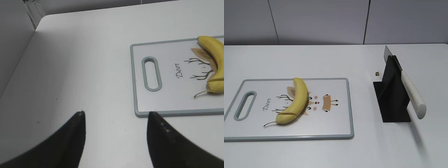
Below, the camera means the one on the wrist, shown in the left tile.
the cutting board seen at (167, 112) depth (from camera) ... 349 millimeters.
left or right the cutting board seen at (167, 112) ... Right.
